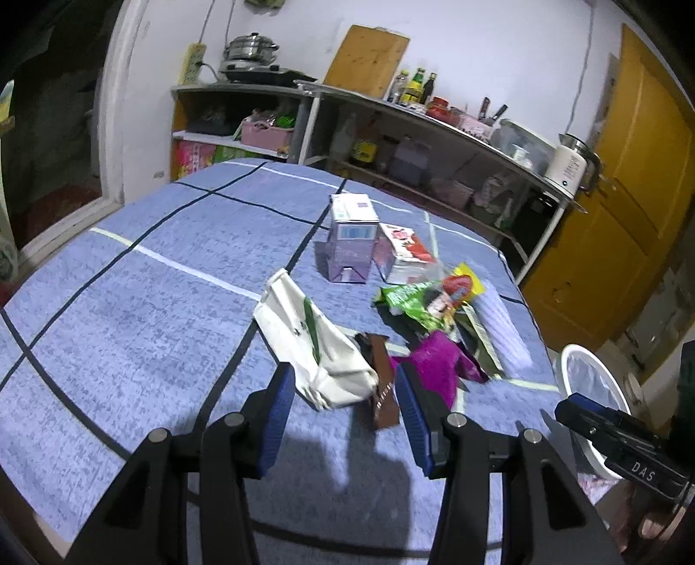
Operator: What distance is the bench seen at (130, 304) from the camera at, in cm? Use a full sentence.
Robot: From the viewpoint of this photo, the bench seen at (130, 304) is 16 cm away.
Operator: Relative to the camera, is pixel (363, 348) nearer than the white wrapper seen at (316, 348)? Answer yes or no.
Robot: No.
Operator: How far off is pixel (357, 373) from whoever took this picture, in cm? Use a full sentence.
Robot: The range from the camera to pixel (357, 373) is 14 cm.
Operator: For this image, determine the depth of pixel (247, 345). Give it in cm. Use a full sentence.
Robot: In this image, the depth of pixel (247, 345) is roughly 17 cm.
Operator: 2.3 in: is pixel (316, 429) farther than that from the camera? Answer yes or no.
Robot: Yes.
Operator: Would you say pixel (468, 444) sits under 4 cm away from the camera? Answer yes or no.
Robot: No.
